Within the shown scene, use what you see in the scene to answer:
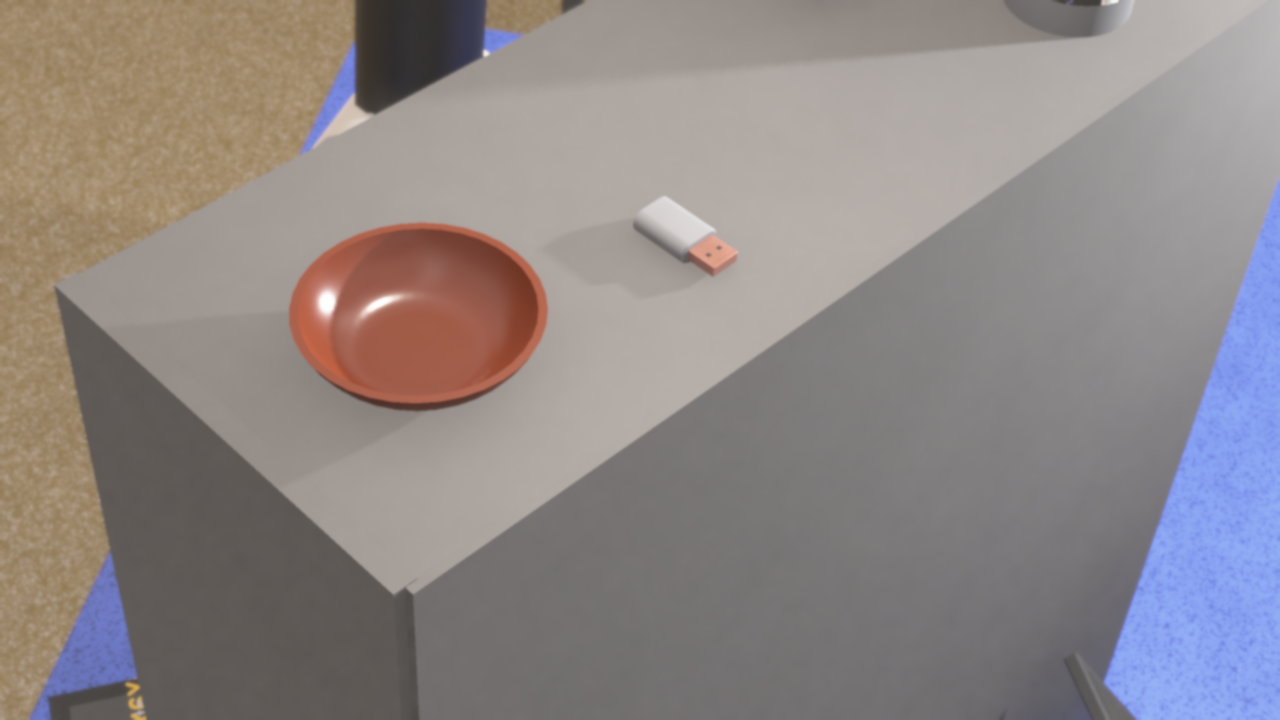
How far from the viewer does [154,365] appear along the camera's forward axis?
26.53 inches

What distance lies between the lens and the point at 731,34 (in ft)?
2.66

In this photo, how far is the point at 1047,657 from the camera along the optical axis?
114.1 centimetres

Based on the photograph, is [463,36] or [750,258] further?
[463,36]

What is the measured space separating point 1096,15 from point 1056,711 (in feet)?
1.74

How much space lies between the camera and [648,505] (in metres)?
0.69

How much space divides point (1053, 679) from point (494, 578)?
608 mm

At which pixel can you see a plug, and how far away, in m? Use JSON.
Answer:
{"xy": [684, 236], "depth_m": 0.716}

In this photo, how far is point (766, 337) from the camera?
696 millimetres

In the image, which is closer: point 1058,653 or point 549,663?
point 549,663

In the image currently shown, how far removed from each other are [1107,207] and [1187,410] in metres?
0.27

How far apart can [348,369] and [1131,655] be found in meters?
0.79

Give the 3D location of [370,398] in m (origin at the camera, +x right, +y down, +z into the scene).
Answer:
(-0.082, 0.012, 0.641)

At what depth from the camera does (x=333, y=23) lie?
323.1 cm

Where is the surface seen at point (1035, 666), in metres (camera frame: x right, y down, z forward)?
(0.214, 0.166, 1.134)

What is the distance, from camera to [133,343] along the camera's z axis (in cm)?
68.0

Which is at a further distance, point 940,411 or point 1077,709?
point 1077,709

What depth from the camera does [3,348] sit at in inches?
106.93
